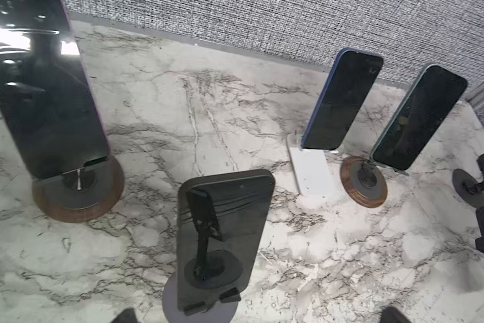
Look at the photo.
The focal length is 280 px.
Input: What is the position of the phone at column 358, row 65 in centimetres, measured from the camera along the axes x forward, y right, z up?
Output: (36.0, 12.9, 11.9)
